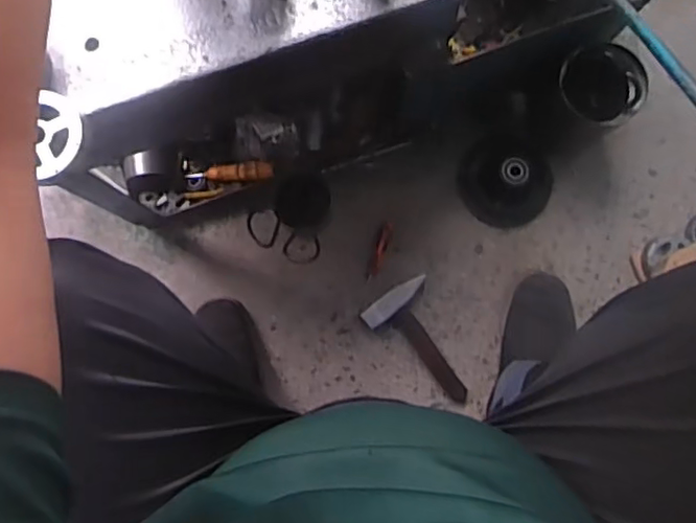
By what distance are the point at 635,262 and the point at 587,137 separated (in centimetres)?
21.2

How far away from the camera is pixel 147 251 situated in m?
1.00

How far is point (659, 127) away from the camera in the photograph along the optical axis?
102.8 cm

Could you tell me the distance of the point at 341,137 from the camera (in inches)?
38.64

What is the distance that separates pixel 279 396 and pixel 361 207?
1.048 feet

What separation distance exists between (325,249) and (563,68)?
1.440 feet

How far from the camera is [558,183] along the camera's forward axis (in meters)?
1.02

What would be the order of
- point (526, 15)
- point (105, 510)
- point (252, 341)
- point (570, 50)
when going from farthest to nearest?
1. point (252, 341)
2. point (570, 50)
3. point (526, 15)
4. point (105, 510)

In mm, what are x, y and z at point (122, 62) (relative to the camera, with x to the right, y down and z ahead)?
(-206, -182, 561)

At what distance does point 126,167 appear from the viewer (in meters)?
0.94

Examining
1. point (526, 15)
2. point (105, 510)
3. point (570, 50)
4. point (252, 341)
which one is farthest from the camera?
point (252, 341)

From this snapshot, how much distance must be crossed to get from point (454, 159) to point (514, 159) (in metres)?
0.10

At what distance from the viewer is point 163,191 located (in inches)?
38.47

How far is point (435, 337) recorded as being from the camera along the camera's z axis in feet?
3.26

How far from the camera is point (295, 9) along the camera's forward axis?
57.0 centimetres

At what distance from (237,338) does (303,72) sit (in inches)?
16.10

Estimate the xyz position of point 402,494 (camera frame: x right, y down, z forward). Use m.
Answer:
(0.035, 0.150, 0.414)

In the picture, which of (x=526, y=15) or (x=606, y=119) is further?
(x=606, y=119)

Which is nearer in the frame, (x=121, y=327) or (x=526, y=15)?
(x=121, y=327)

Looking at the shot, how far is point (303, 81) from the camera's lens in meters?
0.92

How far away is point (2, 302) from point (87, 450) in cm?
30.3

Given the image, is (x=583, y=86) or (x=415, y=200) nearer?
(x=583, y=86)

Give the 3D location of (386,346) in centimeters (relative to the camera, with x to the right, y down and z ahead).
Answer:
(6.0, 13.3, 99.2)
